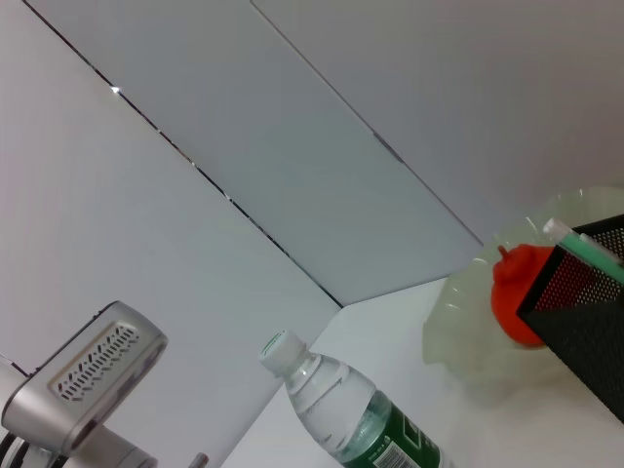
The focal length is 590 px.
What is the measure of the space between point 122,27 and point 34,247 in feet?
1.11

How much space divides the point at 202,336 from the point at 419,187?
0.45 meters

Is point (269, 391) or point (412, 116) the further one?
point (269, 391)

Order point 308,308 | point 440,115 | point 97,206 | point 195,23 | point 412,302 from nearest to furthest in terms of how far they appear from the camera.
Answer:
point 440,115 < point 195,23 < point 412,302 < point 97,206 < point 308,308

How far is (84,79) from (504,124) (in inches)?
27.20

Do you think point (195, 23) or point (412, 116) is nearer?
point (412, 116)

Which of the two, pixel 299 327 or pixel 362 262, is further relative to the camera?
pixel 299 327

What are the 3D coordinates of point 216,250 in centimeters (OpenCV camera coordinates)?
(-16.9, 2.4, 97.9)

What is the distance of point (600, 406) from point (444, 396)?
18.1 centimetres

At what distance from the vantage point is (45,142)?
0.90 metres

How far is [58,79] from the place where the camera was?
930mm

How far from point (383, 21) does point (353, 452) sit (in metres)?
0.37

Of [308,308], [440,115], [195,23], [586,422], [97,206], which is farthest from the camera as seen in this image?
[308,308]

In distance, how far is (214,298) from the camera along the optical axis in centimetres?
96.2

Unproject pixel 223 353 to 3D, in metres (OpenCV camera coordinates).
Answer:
(-0.152, 0.190, 0.951)

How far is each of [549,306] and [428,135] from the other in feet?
0.97

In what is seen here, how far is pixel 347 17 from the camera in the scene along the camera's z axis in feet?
1.85

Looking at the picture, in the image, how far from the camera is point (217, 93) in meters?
0.80

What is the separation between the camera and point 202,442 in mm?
912

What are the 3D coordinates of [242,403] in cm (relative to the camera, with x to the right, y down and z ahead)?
(-12.2, 26.9, 94.9)

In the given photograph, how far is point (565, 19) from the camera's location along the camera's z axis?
442 millimetres

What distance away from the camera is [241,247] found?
3.274 feet

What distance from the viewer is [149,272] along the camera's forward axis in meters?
0.93
